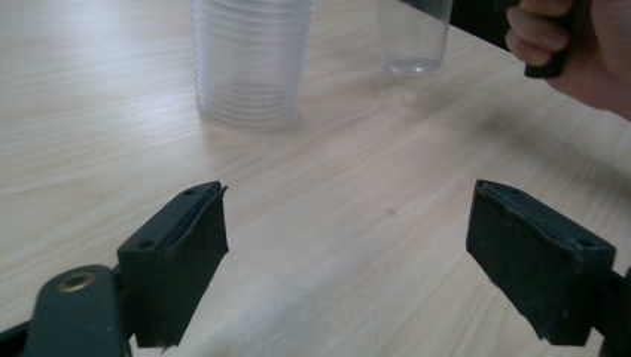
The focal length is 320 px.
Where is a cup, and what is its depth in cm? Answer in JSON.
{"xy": [250, 33], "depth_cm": 17.0}
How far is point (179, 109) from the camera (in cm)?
21.7
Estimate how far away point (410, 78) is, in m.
0.323
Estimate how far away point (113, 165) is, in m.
0.172
